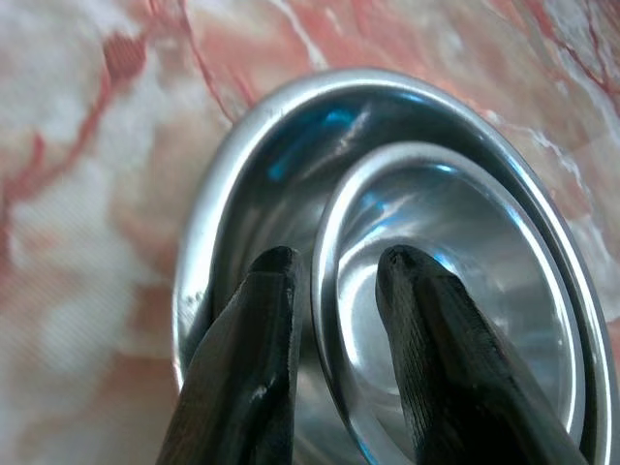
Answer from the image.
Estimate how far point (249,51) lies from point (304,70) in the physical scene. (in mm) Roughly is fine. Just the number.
29
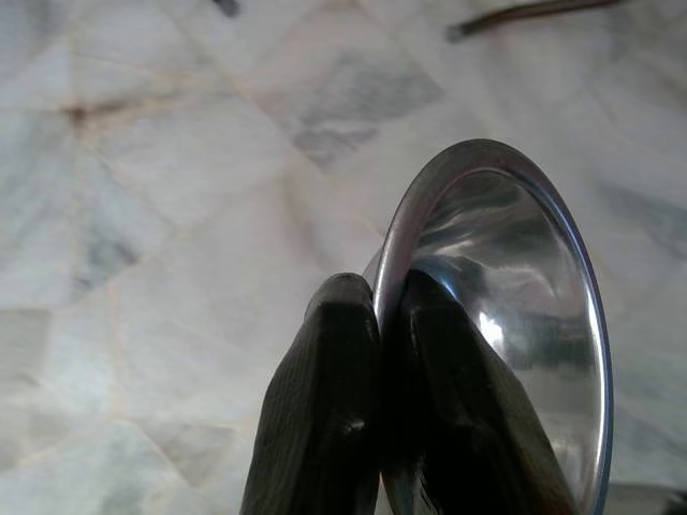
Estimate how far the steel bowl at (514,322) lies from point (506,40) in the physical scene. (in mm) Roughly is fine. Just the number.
783
